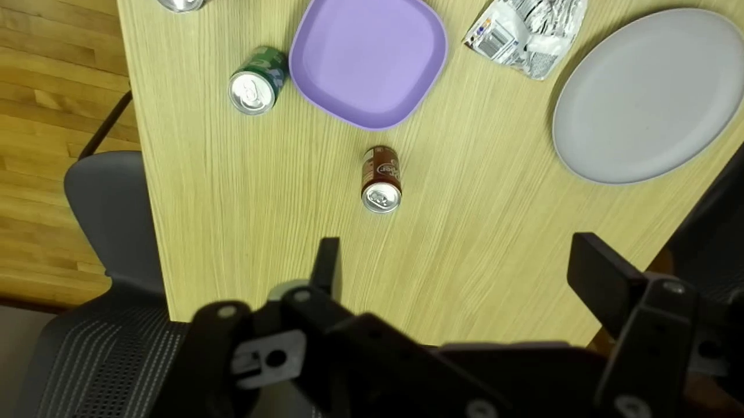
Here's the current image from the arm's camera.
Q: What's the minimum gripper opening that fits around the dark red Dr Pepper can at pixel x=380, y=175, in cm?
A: 5 centimetres
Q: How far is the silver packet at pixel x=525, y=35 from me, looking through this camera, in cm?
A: 52 centimetres
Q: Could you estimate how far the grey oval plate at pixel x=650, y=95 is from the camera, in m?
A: 0.59 metres
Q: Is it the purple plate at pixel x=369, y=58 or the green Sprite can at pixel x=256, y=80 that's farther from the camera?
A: The purple plate
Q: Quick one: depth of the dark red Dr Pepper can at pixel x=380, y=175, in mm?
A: 583 millimetres
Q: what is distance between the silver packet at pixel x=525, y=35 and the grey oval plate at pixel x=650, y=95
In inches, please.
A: 8 inches
